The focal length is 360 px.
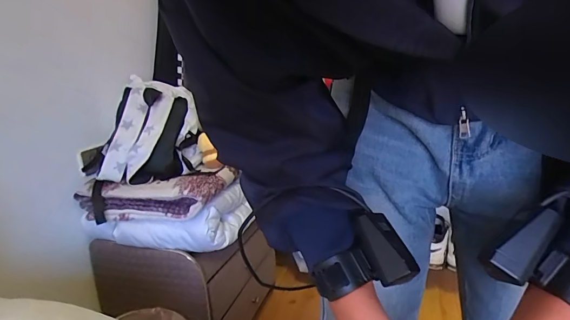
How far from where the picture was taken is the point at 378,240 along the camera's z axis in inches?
13.23

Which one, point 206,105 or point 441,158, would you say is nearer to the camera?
point 206,105

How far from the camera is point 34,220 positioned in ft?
2.77

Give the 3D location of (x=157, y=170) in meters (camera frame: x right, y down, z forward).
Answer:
(-0.328, 0.026, 0.923)

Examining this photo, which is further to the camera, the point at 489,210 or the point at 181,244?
the point at 181,244

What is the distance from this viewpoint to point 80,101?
114.2 cm

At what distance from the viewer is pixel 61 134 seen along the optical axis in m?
0.99

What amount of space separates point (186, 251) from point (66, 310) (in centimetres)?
40.1

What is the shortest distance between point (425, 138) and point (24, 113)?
84.2 centimetres

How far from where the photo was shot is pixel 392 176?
1.457ft

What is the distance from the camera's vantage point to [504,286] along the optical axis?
1.393ft

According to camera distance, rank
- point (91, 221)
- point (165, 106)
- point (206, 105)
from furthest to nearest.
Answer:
point (165, 106) → point (91, 221) → point (206, 105)

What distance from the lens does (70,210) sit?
102.3 centimetres

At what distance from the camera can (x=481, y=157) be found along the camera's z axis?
402 mm

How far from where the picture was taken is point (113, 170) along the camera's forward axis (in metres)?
0.94

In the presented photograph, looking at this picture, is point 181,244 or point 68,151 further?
point 68,151

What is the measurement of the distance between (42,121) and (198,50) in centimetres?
80.2

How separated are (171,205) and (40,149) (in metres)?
0.34

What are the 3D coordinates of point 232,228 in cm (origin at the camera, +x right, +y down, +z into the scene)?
(-14.7, 19.1, 100.0)

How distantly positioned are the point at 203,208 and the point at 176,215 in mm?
68

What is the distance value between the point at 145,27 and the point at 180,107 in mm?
322

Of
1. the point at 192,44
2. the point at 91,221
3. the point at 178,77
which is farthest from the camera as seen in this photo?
the point at 178,77

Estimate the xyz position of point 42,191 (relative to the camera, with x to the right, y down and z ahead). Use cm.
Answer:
(-59.1, 7.6, 87.5)
